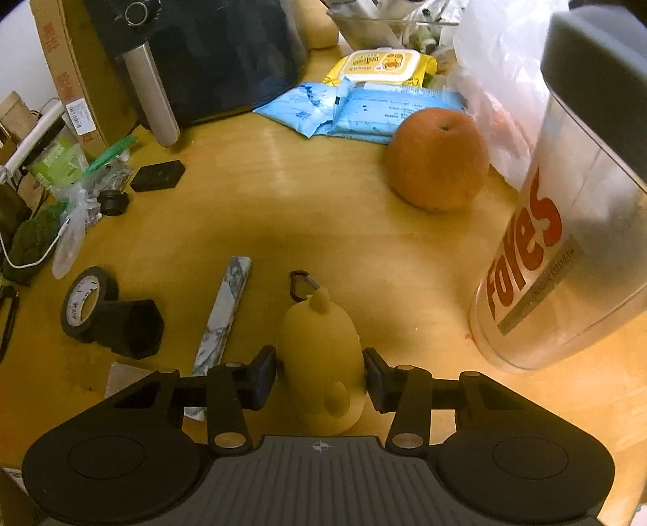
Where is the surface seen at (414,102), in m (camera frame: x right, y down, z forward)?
(0.087, -0.166, 0.236)

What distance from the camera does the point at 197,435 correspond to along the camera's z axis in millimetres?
164

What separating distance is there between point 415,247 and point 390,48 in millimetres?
269

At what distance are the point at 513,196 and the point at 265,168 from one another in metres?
0.232

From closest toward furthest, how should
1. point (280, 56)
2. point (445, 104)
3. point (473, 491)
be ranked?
point (473, 491) → point (445, 104) → point (280, 56)

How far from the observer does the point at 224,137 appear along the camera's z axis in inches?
12.78

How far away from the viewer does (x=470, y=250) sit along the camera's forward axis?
0.657ft

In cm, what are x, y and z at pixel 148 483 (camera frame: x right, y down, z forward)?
(-3.0, 3.6, 3.8)

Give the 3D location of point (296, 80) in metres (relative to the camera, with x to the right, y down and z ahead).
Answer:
(-0.032, -0.269, 0.341)

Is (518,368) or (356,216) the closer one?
(518,368)

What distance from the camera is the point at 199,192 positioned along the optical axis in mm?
280

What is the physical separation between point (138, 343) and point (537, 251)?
0.232m

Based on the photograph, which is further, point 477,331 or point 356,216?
point 356,216

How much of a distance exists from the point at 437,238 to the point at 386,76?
204mm

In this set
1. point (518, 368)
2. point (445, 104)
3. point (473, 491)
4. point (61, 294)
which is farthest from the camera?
point (61, 294)

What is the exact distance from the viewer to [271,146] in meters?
0.295

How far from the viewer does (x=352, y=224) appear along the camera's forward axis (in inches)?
8.96

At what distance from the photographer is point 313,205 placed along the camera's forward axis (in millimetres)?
243

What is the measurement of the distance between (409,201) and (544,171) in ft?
0.484

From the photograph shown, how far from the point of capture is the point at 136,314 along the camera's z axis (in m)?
0.180

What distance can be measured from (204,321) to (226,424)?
159mm

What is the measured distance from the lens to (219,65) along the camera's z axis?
0.273m

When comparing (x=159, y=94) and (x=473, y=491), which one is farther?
(x=159, y=94)
